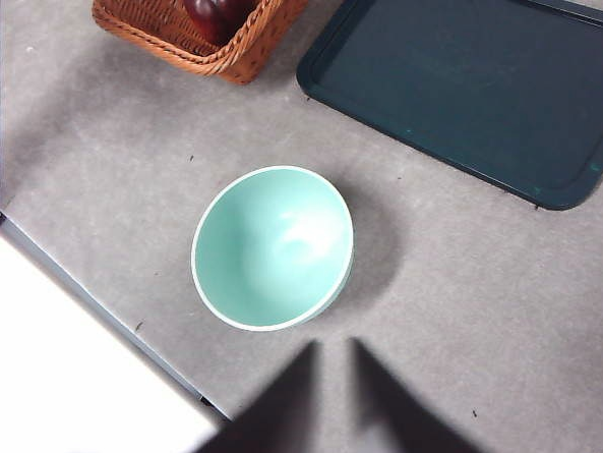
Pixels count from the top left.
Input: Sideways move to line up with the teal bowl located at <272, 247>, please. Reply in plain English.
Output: To line the gripper up with the teal bowl located at <272, 247>, it needs to move 5.0 cm left.
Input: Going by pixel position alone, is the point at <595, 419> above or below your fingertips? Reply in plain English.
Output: In the shot, the point at <595, 419> is below the fingertips.
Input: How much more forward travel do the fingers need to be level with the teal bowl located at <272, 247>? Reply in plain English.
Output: Moving straight along its axis, the tool tip reaches the level of the teal bowl located at <272, 247> after 24.1 cm.
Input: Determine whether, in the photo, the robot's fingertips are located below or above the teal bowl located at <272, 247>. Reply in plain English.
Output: In the photo, the robot's fingertips are below the teal bowl located at <272, 247>.
